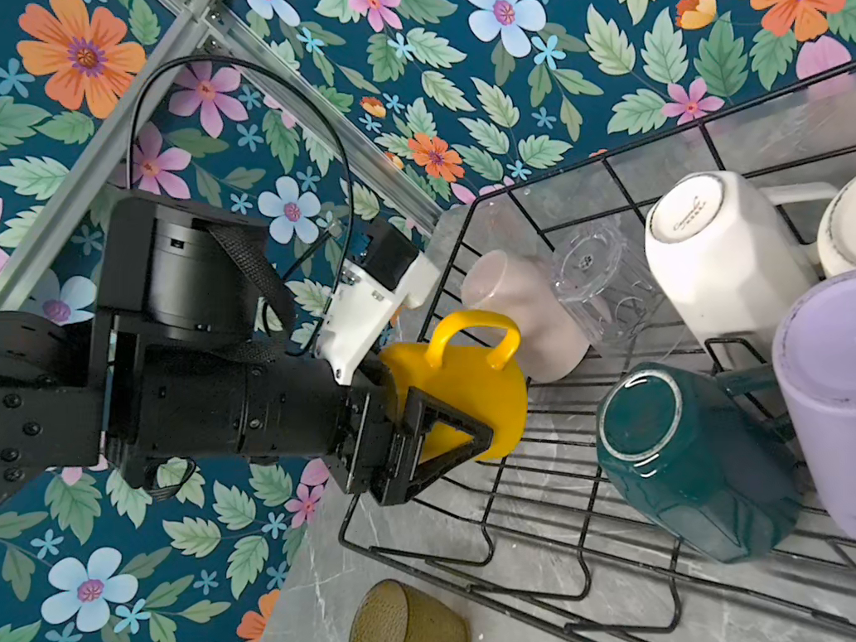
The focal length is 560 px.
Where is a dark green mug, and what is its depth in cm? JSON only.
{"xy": [698, 464], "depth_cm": 26.6}
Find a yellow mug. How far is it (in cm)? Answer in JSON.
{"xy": [471, 378], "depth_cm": 38.2}
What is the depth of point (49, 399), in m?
0.246
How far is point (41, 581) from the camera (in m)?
0.617
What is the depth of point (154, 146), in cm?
67.7
